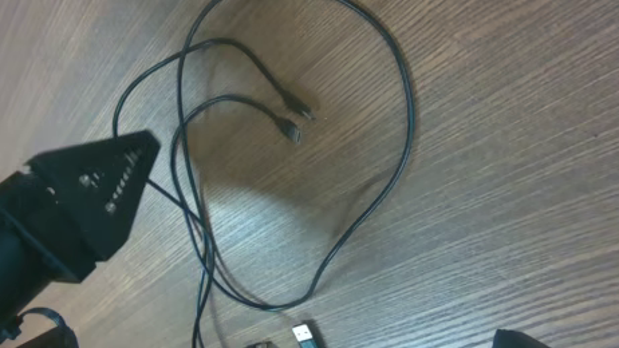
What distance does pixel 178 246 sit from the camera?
0.375 meters

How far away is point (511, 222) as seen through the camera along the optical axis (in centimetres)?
24.0

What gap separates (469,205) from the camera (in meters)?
0.249

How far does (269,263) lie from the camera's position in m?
0.330

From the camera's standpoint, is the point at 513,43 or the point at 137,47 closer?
the point at 513,43

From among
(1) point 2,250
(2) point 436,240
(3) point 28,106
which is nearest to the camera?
(1) point 2,250

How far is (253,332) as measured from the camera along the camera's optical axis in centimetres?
35.7

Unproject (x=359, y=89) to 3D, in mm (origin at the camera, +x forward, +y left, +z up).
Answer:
(263, -30, 50)

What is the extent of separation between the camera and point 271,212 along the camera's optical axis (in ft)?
1.040

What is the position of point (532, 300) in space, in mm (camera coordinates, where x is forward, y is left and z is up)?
(245, -125, -71)

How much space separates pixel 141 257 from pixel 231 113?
0.612 feet

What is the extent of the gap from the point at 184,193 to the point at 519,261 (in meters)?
0.249

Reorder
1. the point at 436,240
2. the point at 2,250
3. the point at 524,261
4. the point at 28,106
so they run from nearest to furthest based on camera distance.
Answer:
1. the point at 2,250
2. the point at 524,261
3. the point at 436,240
4. the point at 28,106

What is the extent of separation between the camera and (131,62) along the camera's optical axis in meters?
0.348

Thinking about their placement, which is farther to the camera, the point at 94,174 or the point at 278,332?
the point at 278,332

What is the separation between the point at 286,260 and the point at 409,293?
9.3 cm

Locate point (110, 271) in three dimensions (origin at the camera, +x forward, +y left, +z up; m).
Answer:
(0.436, 0.206, -0.101)

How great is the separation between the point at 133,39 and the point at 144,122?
0.066 m

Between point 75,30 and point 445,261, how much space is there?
13.88 inches

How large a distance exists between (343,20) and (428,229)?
5.24 inches

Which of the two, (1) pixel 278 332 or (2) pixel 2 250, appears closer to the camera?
(2) pixel 2 250

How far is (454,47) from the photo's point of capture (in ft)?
0.763

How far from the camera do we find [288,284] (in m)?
0.326
